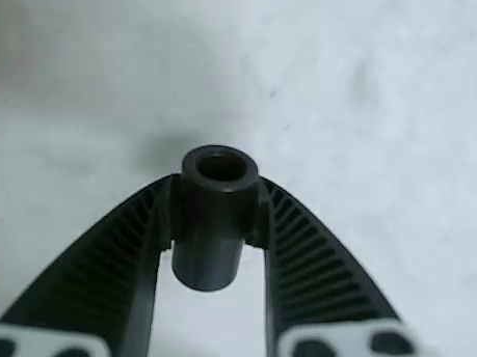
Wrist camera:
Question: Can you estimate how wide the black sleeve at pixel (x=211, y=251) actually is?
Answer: About 25 mm.

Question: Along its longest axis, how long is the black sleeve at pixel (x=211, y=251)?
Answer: About 41 mm.

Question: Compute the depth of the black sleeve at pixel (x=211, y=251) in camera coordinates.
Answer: About 121 mm.

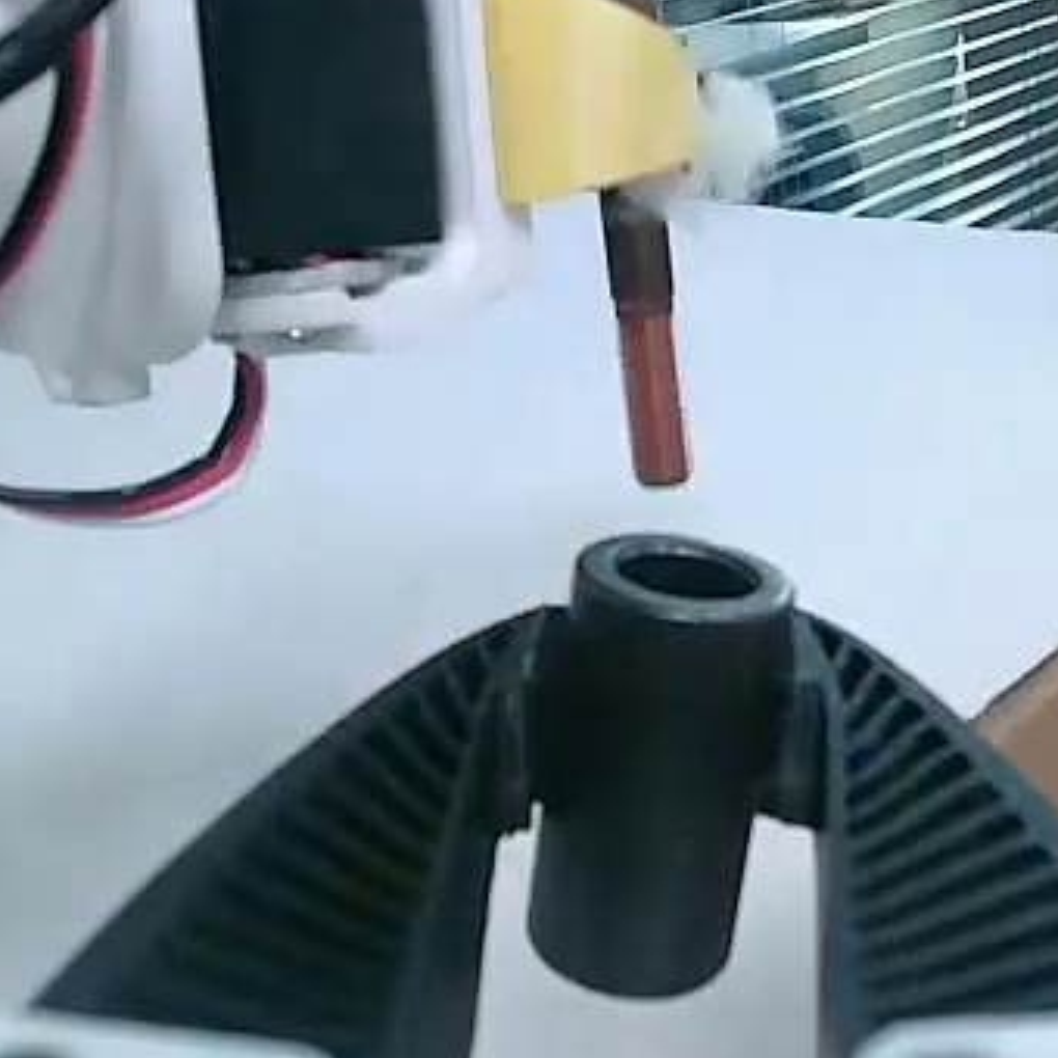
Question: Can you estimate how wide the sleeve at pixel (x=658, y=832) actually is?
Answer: About 21 mm.

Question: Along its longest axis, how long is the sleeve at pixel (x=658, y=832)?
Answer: About 39 mm.

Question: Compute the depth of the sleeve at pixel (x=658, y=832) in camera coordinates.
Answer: About 114 mm.

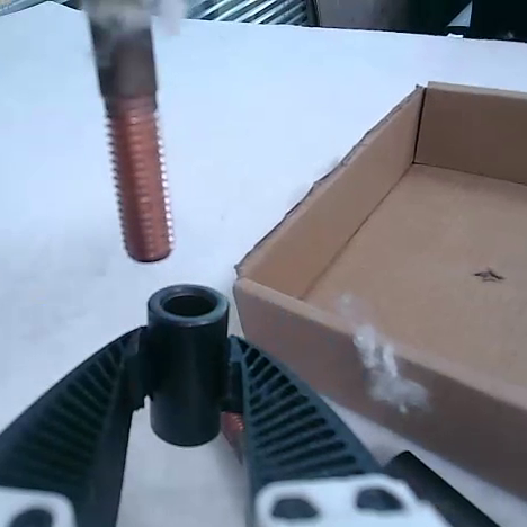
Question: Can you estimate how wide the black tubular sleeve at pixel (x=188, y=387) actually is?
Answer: About 19 mm.

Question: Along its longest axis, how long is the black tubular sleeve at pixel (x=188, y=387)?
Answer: About 40 mm.

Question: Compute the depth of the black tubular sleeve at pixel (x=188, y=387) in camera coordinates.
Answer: About 118 mm.

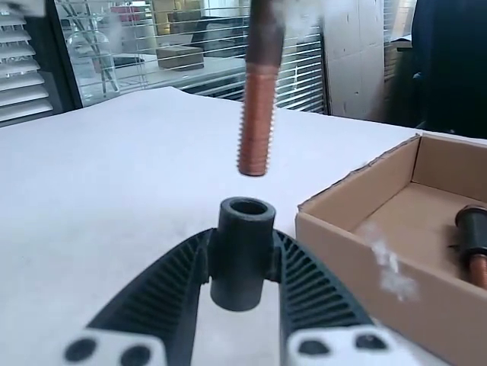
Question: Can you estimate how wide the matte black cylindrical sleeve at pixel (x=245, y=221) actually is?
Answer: About 22 mm.

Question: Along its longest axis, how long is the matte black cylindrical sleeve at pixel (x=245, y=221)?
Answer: About 39 mm.

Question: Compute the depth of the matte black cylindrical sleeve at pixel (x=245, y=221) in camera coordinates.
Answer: About 109 mm.

